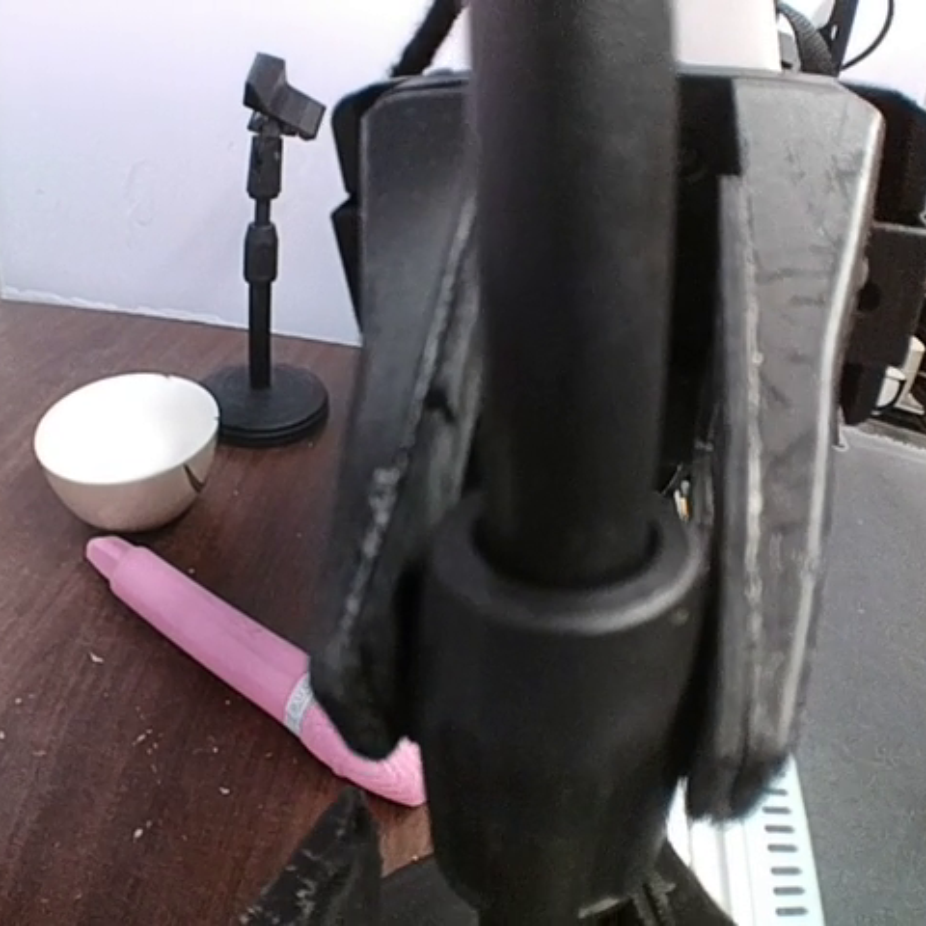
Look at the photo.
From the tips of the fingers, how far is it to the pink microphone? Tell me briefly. 0.220 m in a straight line.
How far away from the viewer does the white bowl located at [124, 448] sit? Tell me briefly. About 0.384 m from the camera.
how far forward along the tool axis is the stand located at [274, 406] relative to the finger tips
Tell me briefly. Approximately 0.387 m.
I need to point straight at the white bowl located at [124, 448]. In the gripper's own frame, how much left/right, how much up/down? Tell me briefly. Go 0.236 m to the left and 0.051 m down.
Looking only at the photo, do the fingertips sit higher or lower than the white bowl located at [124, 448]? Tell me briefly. In the photo, the fingertips appear lower than the white bowl located at [124, 448].
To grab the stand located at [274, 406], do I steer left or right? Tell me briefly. I'd say left.
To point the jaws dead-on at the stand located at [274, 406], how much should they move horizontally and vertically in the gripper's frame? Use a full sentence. Move the gripper 0.157 m to the left and 0.054 m down.
